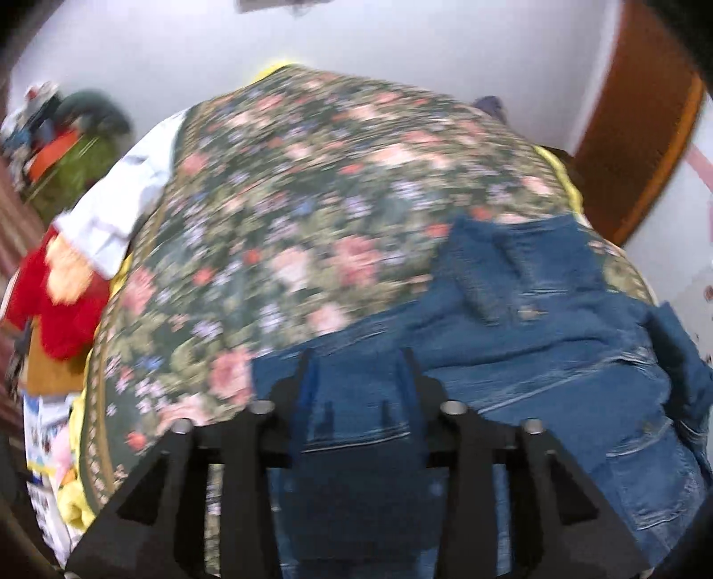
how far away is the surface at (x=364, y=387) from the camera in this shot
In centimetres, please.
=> 22.9 centimetres
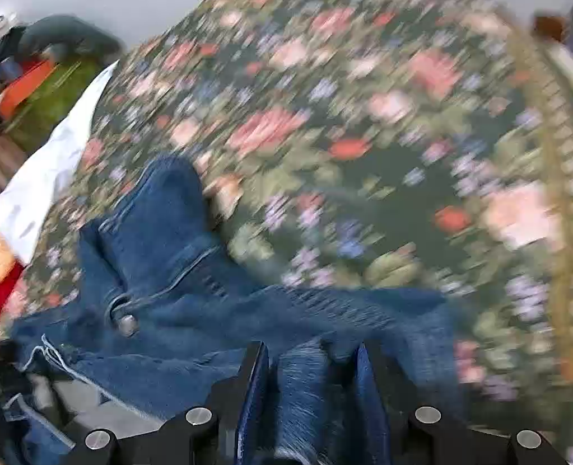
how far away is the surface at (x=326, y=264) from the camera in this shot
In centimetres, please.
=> 20.1 centimetres
